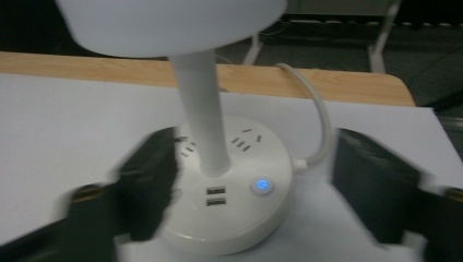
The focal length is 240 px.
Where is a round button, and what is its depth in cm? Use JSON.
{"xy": [262, 186], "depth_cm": 16.8}
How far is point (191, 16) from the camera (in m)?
0.07
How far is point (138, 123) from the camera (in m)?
0.27
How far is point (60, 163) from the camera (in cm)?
23.8
